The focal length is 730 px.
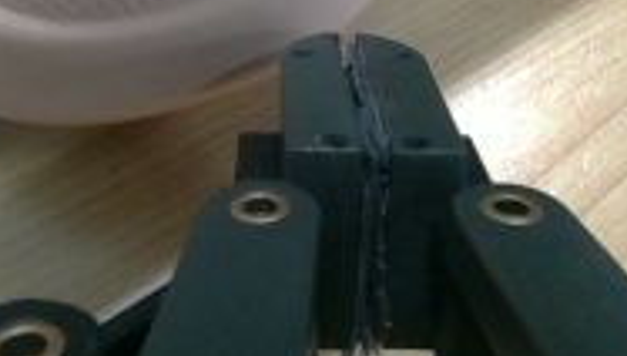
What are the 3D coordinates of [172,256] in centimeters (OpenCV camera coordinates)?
(-2.5, 1.3, 12.8)

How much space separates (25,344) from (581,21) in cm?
13.7

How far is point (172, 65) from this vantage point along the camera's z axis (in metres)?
0.117

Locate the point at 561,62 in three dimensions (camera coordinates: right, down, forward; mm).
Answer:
(53, -25, 154)

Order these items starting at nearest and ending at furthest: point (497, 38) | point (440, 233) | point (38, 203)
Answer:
1. point (440, 233)
2. point (38, 203)
3. point (497, 38)

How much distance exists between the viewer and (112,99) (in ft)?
0.388

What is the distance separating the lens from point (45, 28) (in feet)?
0.358

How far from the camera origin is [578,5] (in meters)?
0.161

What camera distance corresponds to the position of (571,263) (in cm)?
6.6

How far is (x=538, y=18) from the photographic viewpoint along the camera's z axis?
0.159 metres

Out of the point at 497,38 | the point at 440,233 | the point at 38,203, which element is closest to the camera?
the point at 440,233

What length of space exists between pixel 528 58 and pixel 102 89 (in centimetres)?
8.9

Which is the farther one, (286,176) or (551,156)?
(551,156)

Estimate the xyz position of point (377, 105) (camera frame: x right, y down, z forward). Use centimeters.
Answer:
(0.8, -0.9, 8.9)

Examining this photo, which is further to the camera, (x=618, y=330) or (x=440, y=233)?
(x=440, y=233)

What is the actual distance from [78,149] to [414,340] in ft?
0.253

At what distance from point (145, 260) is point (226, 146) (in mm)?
26

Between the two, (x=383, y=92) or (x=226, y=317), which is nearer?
(x=226, y=317)

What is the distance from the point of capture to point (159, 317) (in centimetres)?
6.0

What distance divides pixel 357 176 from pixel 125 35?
52 millimetres

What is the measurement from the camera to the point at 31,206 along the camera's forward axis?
12.9cm

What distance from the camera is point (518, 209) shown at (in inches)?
2.99
